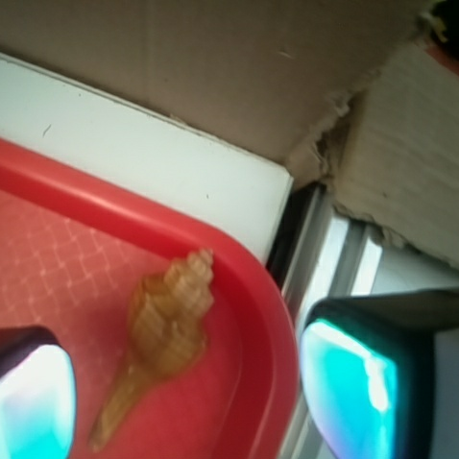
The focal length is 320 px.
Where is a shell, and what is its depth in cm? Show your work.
Position in the image: (162, 337)
Edges: (130, 343), (193, 363)
Span in the image = sqrt((193 - 130)**2 + (363 - 343)**2) = 66 px
Physical span ~ 2.4 cm
Distance from the camera = focal length * physical span / span in the image = 320 * 2.4 / 66 = 11.6 cm
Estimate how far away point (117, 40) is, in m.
0.108
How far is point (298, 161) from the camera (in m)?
0.138
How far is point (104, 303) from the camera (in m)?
0.127
